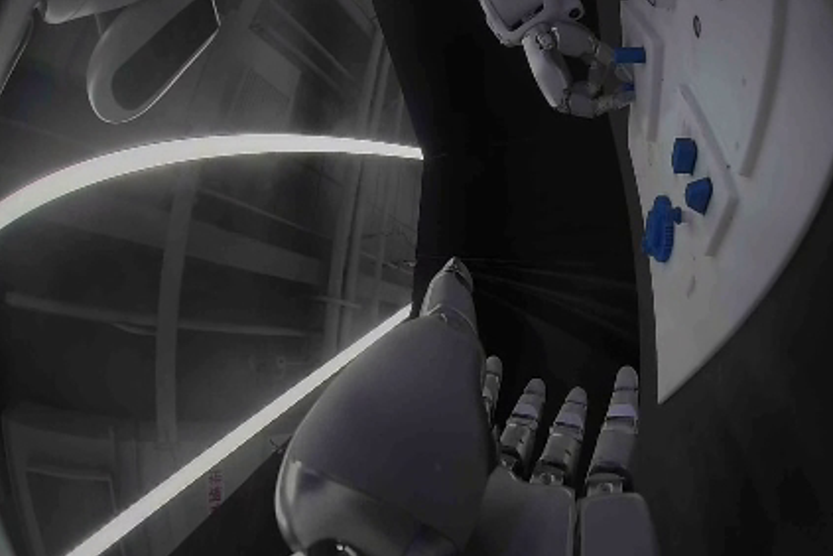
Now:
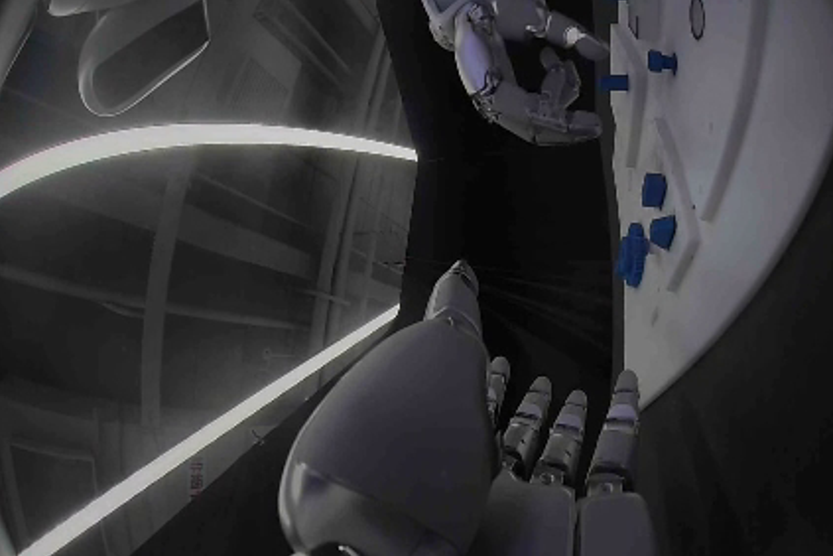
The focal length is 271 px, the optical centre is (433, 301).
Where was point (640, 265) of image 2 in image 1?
[669, 237]
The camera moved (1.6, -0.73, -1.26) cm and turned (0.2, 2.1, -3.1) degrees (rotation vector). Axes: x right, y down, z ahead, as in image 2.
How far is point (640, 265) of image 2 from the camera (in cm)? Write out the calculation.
Match in image 1: (669, 237)
Lens distortion: too large to triangulate
Estimated depth ≈ 20.1 cm
